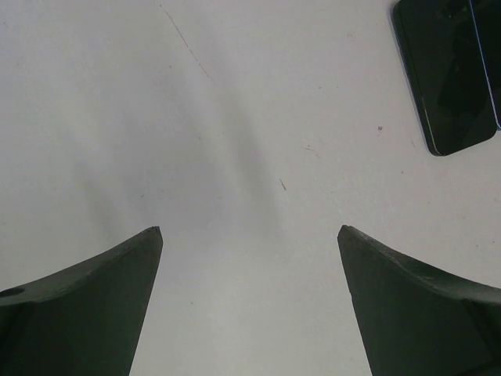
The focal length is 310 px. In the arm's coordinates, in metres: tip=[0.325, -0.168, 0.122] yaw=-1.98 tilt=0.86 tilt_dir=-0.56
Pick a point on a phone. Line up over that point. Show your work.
Phone: at (437, 37)
Spot straight below the gripper: (230, 206)
Error right in the image ≈ 0.188 m
Error up in the image ≈ 0.149 m
Image right, in the arm's axes = (cos(yaw), sin(yaw)) = (cos(-1.98), sin(-1.98)) = (-0.398, -0.917)
Image up, in the arm's axes = (-sin(yaw), cos(yaw)) = (0.917, -0.398)
Move = error right × image right + error up × image up = 0.188 × (-0.398, -0.917) + 0.149 × (0.917, -0.398) = (0.062, -0.232) m
Target = tip + move = (0.325, -0.168) + (0.062, -0.232) = (0.387, -0.400) m
Length of the move = √(0.062² + (-0.232)²) = 0.240 m
Lined up before moving (within 0.02 m)? 0.240 ≥ 0.02, so no
